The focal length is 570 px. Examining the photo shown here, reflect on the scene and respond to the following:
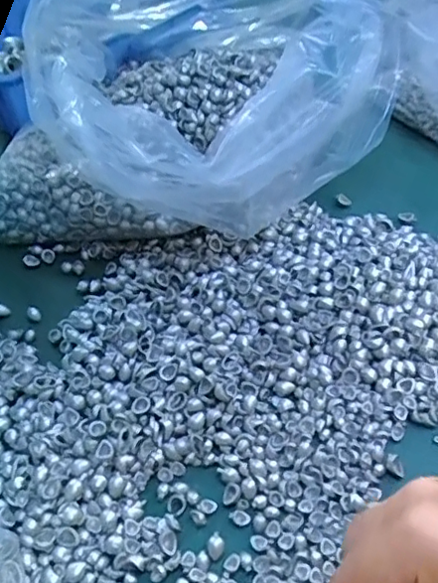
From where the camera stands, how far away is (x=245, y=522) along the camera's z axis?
31.6 cm

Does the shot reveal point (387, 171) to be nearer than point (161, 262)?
No

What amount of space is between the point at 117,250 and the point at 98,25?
0.178 metres

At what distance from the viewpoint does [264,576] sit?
11.64 inches

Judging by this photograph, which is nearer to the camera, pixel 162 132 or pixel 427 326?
pixel 427 326

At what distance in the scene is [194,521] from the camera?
317mm

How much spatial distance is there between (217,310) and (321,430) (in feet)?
0.369

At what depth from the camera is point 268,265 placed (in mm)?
433

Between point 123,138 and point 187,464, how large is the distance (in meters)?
0.260

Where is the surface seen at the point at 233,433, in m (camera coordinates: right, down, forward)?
(0.009, 0.087, 0.350)

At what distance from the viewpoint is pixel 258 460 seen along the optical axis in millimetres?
339

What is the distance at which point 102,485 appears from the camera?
0.321m

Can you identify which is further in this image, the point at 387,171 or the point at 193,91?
the point at 387,171

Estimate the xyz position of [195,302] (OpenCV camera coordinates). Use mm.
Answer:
(-17, 8, 411)

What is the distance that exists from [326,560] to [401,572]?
0.252ft

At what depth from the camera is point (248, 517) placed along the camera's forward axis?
318 millimetres

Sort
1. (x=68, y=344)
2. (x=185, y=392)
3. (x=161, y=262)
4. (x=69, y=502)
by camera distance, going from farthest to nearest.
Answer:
(x=161, y=262) → (x=68, y=344) → (x=185, y=392) → (x=69, y=502)

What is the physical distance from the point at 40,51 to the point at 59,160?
0.083 metres

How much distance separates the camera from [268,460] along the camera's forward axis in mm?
339

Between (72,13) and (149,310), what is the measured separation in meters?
0.231

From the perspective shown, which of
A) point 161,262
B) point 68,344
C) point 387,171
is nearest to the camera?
point 68,344

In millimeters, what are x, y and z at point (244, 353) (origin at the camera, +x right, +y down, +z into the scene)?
(17, 41, 380)

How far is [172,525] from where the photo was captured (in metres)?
0.317
